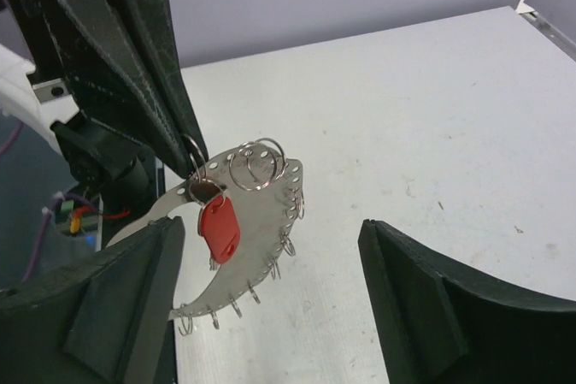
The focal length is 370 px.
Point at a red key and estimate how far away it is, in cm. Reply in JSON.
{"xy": [219, 228], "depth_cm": 18.1}
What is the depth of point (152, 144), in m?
0.17
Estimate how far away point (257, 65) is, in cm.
67.0
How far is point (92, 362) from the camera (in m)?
0.08
